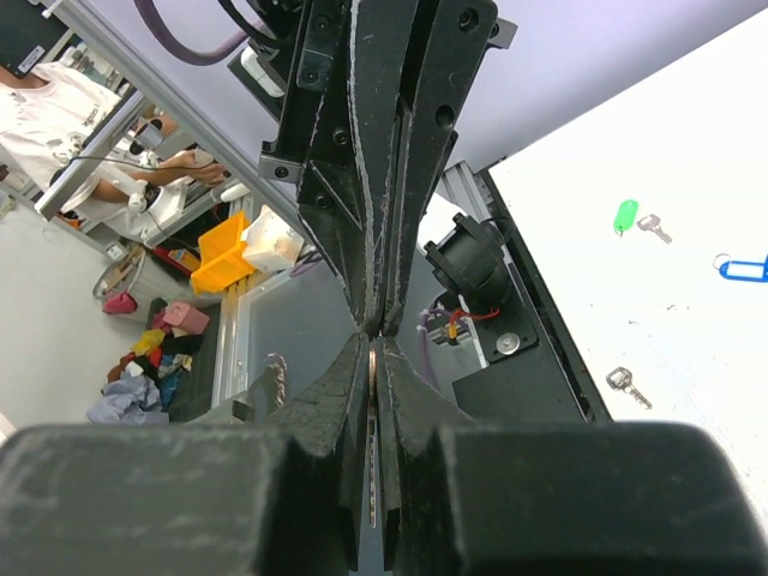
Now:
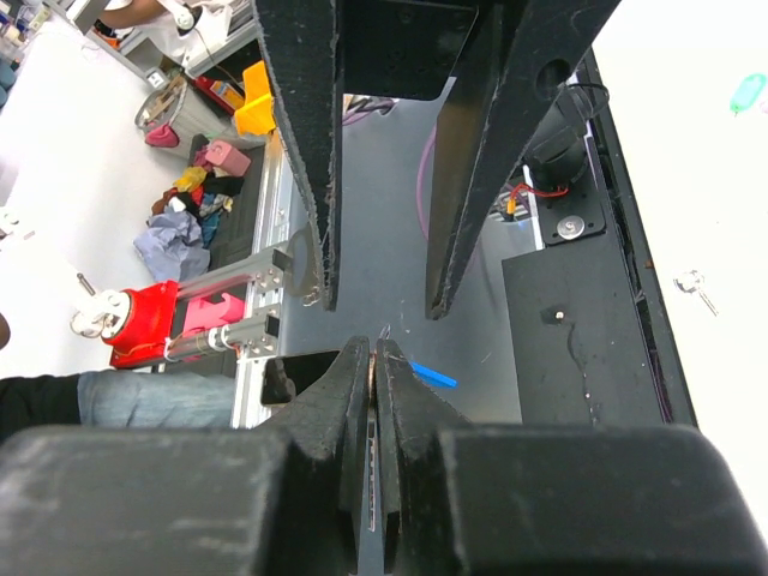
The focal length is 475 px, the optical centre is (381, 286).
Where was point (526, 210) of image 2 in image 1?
[466, 332]
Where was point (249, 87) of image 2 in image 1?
[204, 250]
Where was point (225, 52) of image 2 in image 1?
[178, 224]
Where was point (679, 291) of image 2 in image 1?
[613, 388]
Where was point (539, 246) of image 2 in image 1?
[483, 365]
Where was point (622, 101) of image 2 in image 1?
[530, 231]
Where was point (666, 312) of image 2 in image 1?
[607, 410]
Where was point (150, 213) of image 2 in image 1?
[105, 381]
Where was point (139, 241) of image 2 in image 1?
[93, 412]
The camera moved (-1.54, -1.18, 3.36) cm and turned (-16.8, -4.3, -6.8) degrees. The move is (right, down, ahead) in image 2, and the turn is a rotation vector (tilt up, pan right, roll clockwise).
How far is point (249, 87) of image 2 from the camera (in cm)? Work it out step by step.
Match in image 1: (204, 250)
Lens distortion: small
With the camera's turn undone = (204, 250) rotated by (16.8, 4.3, 6.8) degrees = (246, 85)
Disparity in x = 246 - 249 = -3 px, too small to triangulate
Estimated depth ≈ 97.0 cm
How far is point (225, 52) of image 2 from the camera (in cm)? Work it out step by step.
Match in image 1: (178, 224)
Lens distortion: small
With the camera's turn undone = (178, 224) rotated by (16.8, 4.3, 6.8) degrees = (220, 53)
Disparity in x = 220 - 225 = -5 px, too small to triangulate
Estimated depth ≈ 125.0 cm
